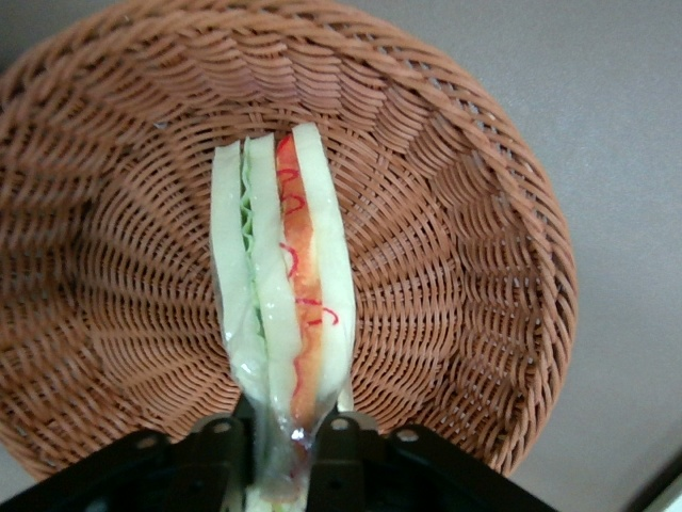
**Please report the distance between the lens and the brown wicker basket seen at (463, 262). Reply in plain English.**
21.9 centimetres.

